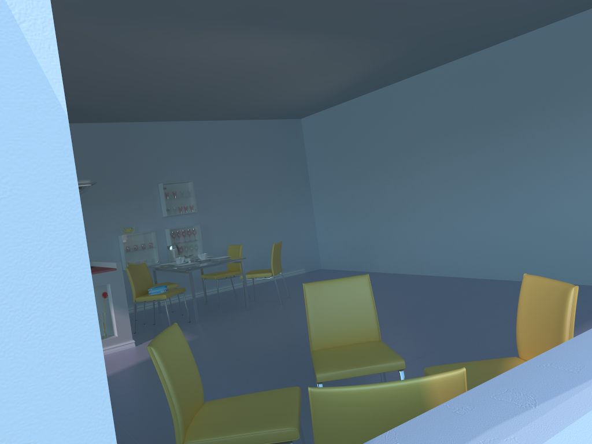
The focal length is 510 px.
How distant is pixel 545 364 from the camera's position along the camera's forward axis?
1.03 metres

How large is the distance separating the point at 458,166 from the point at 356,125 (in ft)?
6.25

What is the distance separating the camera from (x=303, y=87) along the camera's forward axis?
244 inches

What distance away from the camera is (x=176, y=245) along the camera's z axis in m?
6.48

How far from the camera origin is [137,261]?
6.65m

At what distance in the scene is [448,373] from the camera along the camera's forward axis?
43.1 inches

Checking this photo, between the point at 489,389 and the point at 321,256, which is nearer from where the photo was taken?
the point at 489,389

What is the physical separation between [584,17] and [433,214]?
2.56 m

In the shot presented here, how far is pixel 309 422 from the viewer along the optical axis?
2597 mm

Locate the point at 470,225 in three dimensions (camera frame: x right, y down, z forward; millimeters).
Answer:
(1976, 42, 5793)

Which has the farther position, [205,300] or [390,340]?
[205,300]

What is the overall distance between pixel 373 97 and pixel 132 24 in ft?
13.4

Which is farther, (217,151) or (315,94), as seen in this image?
(217,151)

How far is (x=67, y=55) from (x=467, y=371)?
3.70 metres

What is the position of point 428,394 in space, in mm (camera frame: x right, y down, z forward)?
(284, 369, 1096)

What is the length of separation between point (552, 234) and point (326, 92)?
10.6 feet

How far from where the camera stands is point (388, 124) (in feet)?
22.2

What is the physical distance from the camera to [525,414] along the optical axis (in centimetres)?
82

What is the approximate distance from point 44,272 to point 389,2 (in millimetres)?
3912

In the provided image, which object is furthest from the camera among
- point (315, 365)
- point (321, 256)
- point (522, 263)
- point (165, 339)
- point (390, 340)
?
point (321, 256)

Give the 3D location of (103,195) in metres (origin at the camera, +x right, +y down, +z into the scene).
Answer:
(-2.48, -0.34, 6.60)

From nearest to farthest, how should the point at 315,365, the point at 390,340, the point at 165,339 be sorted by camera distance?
the point at 165,339
the point at 315,365
the point at 390,340

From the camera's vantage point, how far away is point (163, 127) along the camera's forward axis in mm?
7095
